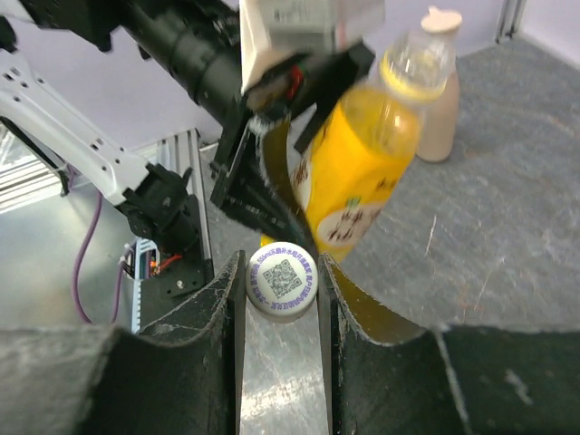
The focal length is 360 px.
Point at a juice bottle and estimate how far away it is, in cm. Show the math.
Pixel: (351, 168)
Edge pixels: (332, 114), (409, 163)
Apparent size = sqrt((409 - 332)**2 + (163 - 114)**2) = 91 px
Real size ~ 4.8 cm
Distance from the camera = focal length * real size / apparent size = 360 * 4.8 / 91 = 19.0 cm
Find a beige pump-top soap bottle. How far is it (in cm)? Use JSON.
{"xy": [441, 23], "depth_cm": 42.9}
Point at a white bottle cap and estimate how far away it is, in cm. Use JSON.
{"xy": [281, 272], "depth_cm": 12.0}
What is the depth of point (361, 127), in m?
0.17
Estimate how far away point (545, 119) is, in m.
0.57
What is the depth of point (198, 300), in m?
0.09
